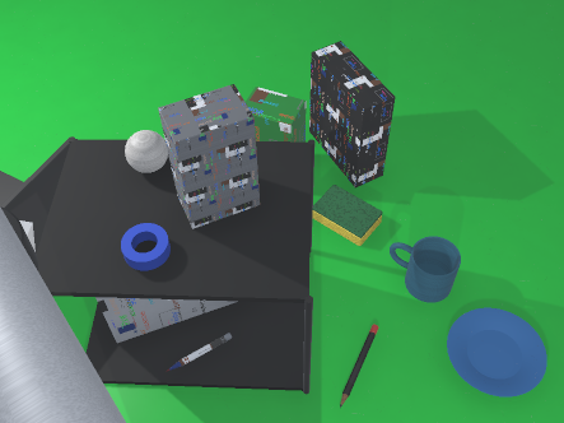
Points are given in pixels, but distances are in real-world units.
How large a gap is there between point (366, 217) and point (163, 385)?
17.01 inches

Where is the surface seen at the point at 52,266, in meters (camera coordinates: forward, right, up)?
(0.815, -0.280, -0.068)

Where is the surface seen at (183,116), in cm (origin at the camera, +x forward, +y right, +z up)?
(74.4, -10.9, 10.5)

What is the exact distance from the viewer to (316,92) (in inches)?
47.61

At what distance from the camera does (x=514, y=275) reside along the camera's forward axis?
111.0 cm

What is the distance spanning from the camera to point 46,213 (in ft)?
3.469

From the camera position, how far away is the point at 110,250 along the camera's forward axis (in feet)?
2.717

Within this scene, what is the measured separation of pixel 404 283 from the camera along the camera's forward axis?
3.622 ft

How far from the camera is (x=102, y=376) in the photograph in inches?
39.45

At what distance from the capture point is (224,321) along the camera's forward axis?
3.463ft

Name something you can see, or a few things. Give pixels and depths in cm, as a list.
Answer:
- pen (201, 351): 101.5 cm
- plate (497, 352): 102.4 cm
- box (349, 112): 112.2 cm
- ball (147, 150): 86.2 cm

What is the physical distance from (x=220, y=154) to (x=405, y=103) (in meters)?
0.689

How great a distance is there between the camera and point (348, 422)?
96.5 centimetres
